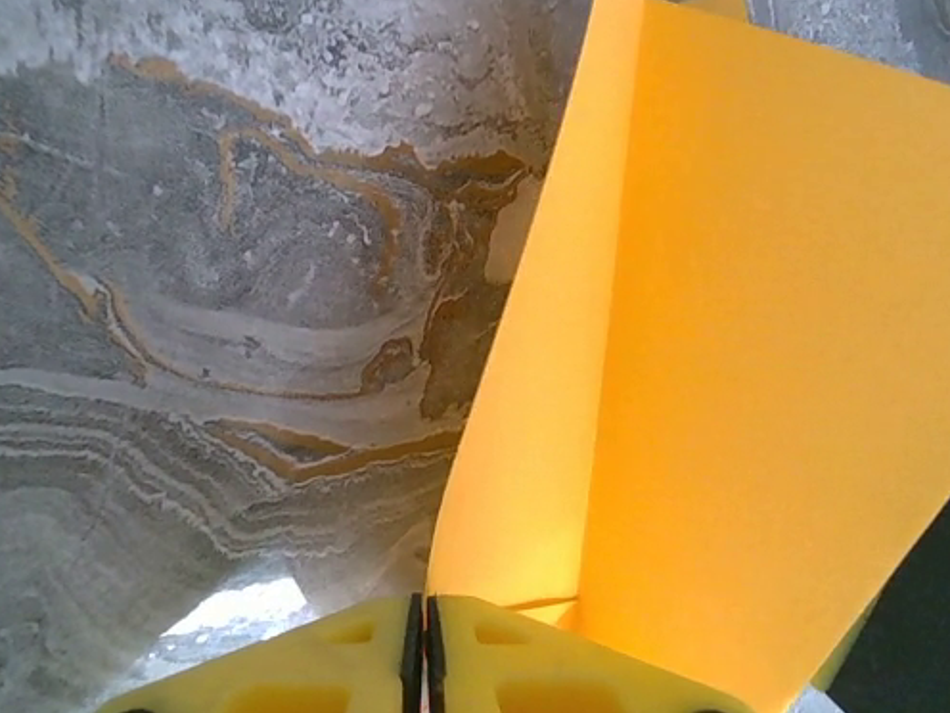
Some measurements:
### How much do the fingers need to go left or right to get in line with the bright-orange paper plane at (751,370)? Give it in centimetres.
right 4.9

### From this vantage point, how far off is the bright-orange paper plane at (751,370)? Give it in centimetres. Leave out the unit.
11.3

### In the gripper's frame of reference, is the bright-orange paper plane at (751,370) up or down from the jaws' axis, and how much? Give it in centimetres.
up 2.1

